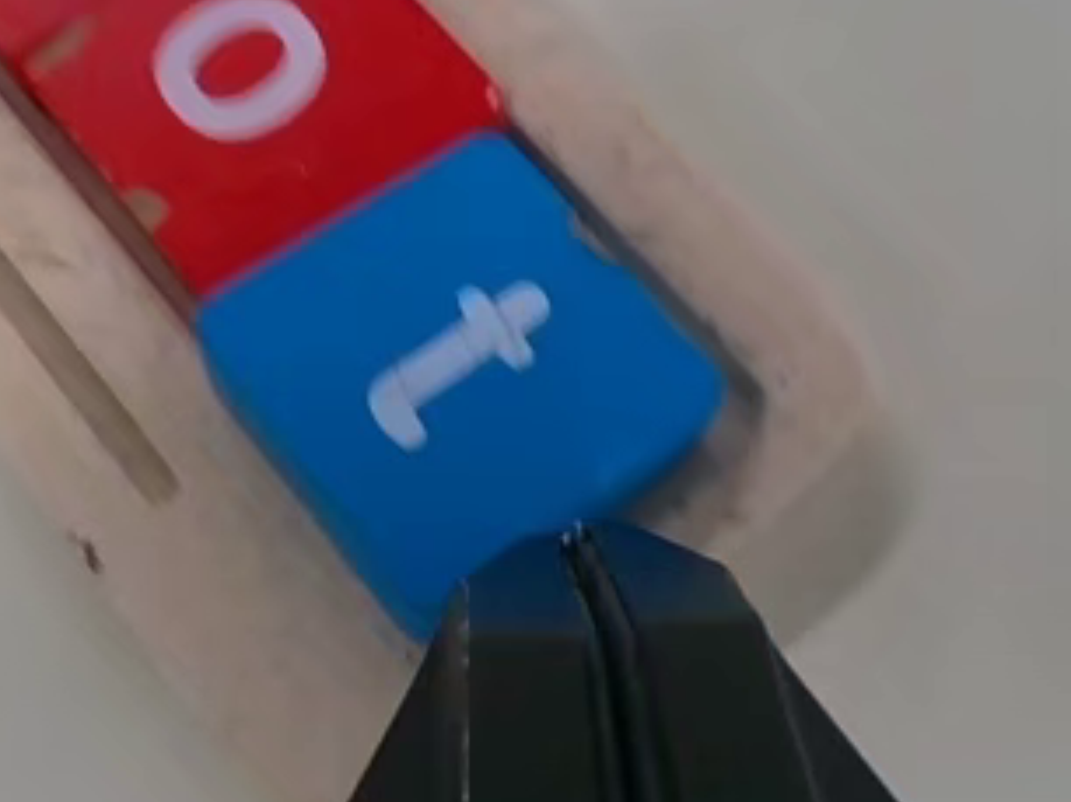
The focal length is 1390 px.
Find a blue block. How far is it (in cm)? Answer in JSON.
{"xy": [467, 390], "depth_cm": 10.9}
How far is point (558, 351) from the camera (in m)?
0.110
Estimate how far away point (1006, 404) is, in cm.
11.9
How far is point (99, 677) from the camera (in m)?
0.115
